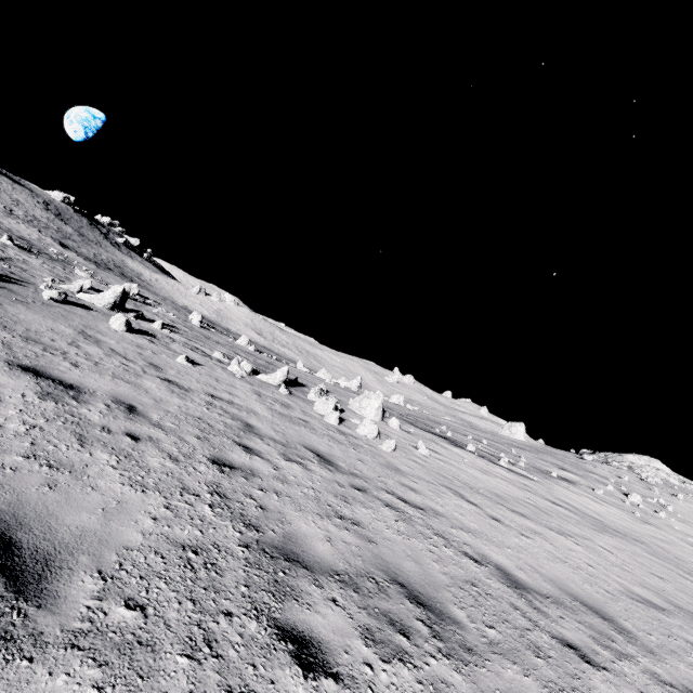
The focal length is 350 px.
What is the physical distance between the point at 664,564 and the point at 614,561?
3.72 meters

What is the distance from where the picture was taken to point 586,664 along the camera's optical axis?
4.44 m

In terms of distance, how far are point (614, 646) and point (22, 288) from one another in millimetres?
19269

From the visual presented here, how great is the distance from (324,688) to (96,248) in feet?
282

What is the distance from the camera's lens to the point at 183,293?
251 ft

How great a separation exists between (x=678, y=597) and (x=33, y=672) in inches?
511

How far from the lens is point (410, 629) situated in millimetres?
3738

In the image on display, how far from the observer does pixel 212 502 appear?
4504mm

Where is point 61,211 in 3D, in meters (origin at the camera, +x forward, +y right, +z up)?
(75.56, -62.22, 29.40)

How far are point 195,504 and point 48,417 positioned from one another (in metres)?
2.55

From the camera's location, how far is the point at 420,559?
5.32m

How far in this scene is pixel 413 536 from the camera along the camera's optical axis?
19.6 ft

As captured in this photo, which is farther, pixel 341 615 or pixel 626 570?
pixel 626 570

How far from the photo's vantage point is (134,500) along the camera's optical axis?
3.91 meters

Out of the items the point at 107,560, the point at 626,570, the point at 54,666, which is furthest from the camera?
the point at 626,570

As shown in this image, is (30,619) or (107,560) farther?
(107,560)

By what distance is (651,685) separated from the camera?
457 cm

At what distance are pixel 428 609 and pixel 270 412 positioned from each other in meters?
6.96

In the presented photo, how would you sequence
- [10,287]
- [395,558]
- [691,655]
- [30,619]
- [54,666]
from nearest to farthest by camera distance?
[54,666]
[30,619]
[395,558]
[691,655]
[10,287]

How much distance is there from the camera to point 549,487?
15852 mm

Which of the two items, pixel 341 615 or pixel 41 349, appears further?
pixel 41 349

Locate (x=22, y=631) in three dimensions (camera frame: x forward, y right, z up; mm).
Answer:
(2219, -2077, -1827)

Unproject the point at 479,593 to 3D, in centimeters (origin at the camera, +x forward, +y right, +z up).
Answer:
(504, 193, -360)
